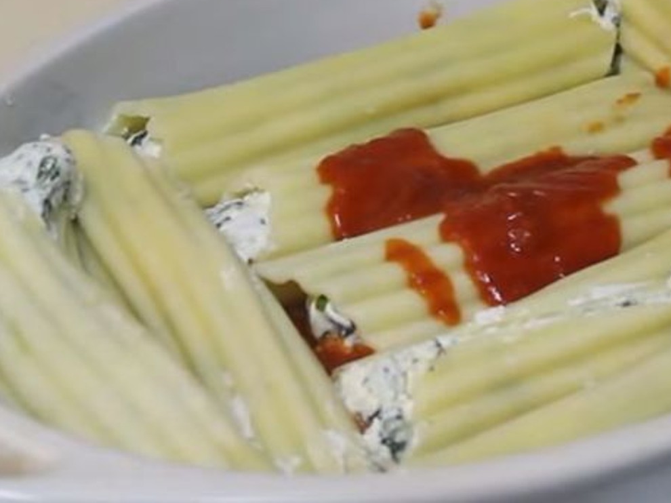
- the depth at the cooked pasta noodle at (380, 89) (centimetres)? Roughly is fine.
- 66 centimetres
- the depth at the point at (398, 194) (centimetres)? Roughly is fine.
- 64 centimetres
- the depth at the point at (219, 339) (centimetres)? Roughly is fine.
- 59 centimetres
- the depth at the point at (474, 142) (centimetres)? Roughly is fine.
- 65 centimetres
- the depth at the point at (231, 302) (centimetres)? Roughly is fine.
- 59 centimetres
